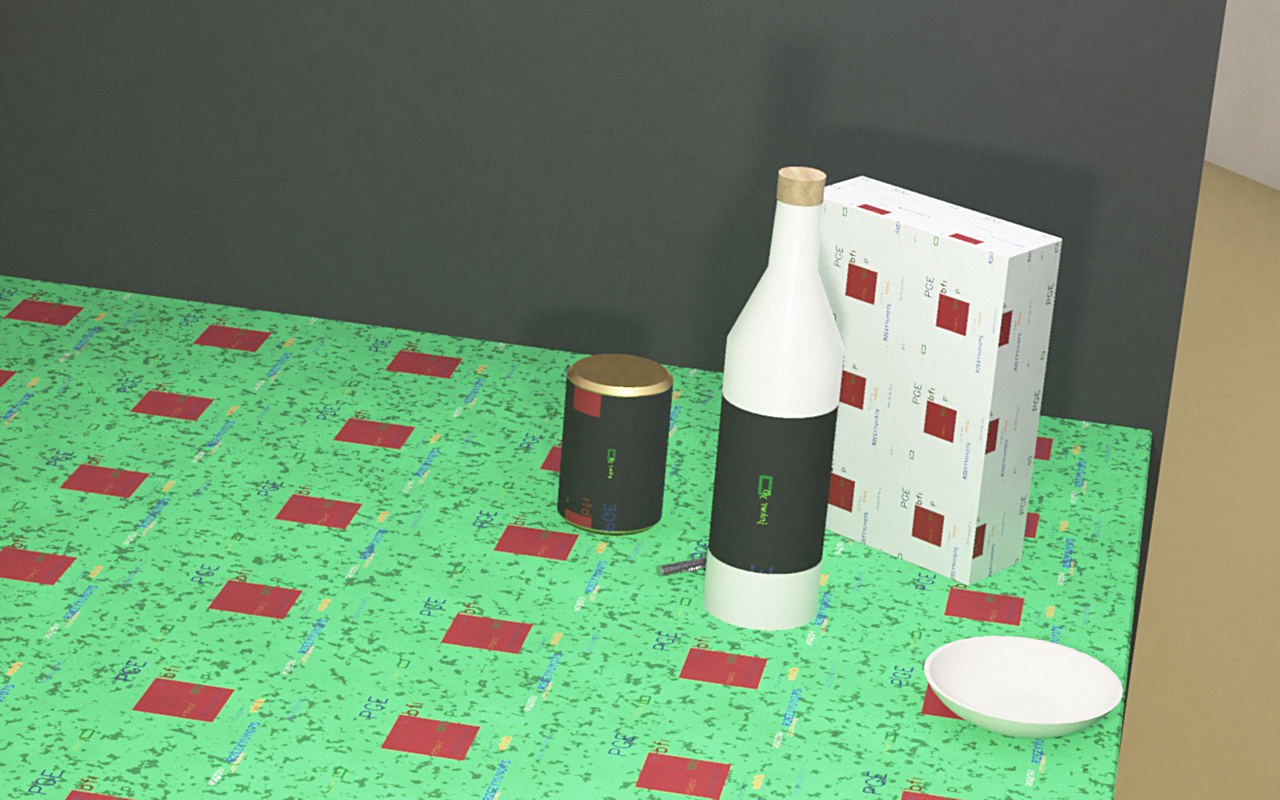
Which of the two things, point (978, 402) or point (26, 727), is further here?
point (978, 402)

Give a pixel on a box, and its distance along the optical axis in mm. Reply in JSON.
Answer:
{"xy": [935, 375], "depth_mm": 2266}

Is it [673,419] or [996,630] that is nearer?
[996,630]

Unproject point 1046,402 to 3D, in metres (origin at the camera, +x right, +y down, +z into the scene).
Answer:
(0.315, 0.002, 2.602)

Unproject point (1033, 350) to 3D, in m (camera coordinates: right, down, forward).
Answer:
(0.265, -0.033, 2.263)

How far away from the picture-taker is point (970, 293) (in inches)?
87.83

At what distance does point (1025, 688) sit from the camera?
2.13 meters

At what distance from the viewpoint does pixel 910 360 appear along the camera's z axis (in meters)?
2.28

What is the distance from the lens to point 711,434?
2.52 metres

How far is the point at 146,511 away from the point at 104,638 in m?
0.20

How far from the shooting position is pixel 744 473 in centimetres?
216.3

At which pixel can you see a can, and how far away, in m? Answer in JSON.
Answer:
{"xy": [614, 444], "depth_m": 2.294}

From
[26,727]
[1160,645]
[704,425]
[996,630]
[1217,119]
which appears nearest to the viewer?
[26,727]

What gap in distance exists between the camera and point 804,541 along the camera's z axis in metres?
2.18

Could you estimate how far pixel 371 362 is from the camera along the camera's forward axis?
260.3cm

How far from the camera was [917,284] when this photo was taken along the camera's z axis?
2.26 metres

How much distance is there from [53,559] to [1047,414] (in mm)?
811

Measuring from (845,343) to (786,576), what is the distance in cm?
20.4

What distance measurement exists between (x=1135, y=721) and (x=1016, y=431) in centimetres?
134.1
